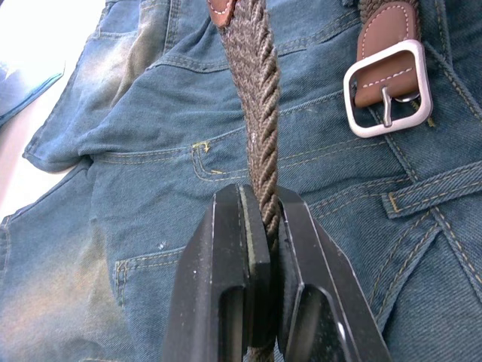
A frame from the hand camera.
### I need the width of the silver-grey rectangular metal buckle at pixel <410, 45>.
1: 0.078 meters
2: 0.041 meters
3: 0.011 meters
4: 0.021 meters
2

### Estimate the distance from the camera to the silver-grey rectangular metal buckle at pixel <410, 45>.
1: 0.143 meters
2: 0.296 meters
1

